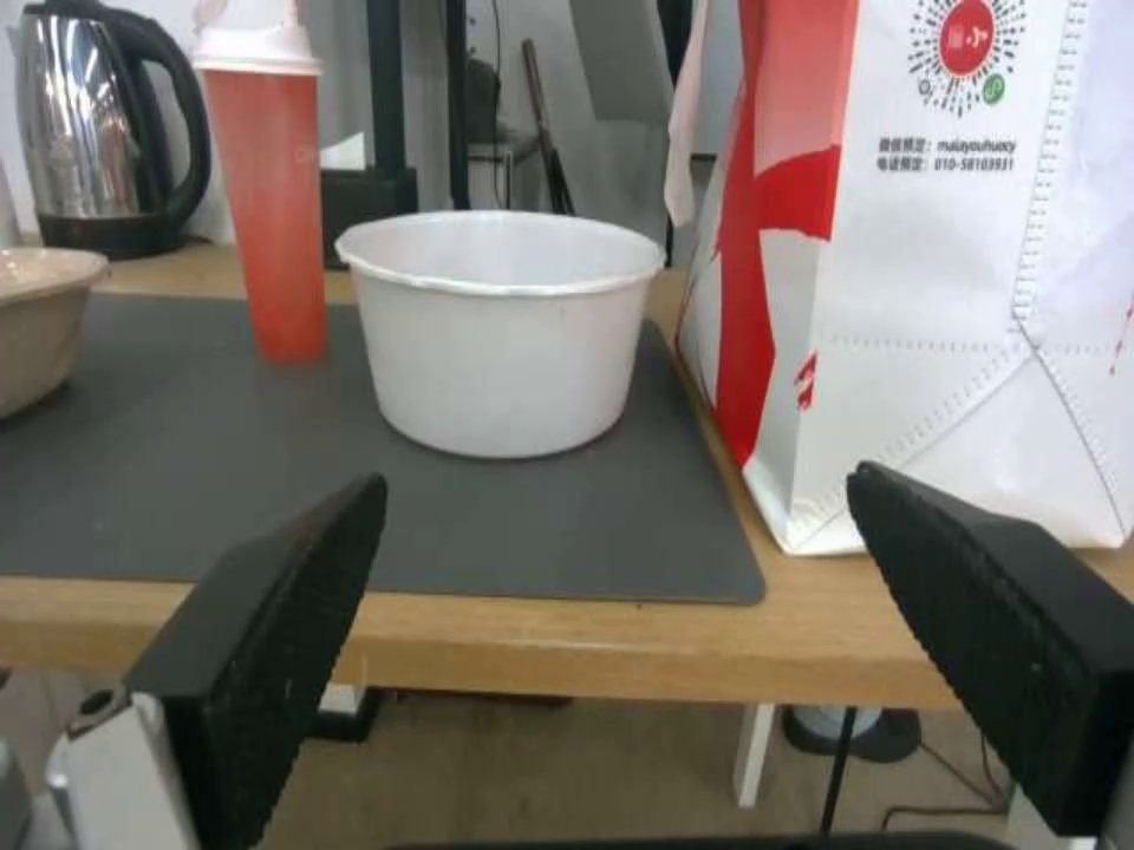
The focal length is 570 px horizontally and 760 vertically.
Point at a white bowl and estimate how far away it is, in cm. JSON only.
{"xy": [502, 332], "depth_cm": 32.7}
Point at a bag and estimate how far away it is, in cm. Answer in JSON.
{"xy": [944, 270], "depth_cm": 26.2}
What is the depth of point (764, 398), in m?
0.31
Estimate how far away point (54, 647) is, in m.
0.24
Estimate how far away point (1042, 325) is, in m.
0.27
